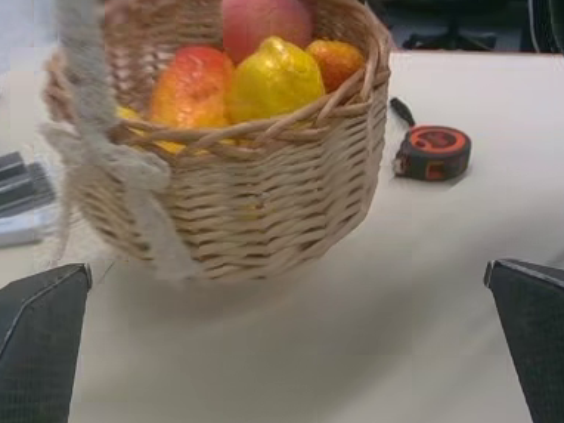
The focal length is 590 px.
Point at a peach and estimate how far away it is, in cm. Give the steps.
Location: (260, 11)
Endpoints: (222, 27), (305, 6)
Apparent size = √((305 - 222)² + (27 - 6)²) = 86 px
Actual size ≈ 5.3 cm
Distance = focal length · actual size / apparent size = 590 · 5.3 / 86 = 36.4 cm
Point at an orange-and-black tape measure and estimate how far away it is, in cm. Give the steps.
Location: (434, 154)
Endpoints: (403, 139), (470, 139)
Apparent size = 470 - 403 = 67 px
Actual size ≈ 5.5 cm
Distance = focal length · actual size / apparent size = 590 · 5.5 / 67 = 48.4 cm
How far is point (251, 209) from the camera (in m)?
0.277
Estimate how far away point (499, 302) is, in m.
0.101
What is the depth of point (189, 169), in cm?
25.8
